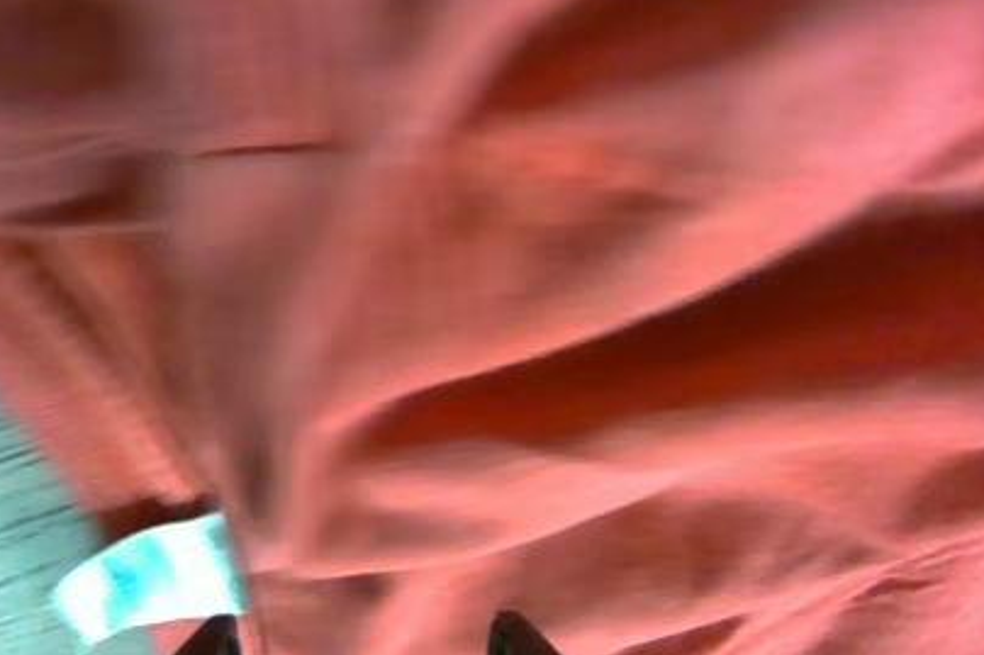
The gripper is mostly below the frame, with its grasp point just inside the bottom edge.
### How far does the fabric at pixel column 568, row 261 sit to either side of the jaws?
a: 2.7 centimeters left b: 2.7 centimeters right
b: 2.7 centimeters right

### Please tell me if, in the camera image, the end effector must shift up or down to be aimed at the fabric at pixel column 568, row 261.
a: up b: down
a: up

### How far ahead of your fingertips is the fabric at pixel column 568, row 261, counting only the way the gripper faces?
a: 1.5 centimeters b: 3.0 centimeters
b: 3.0 centimeters

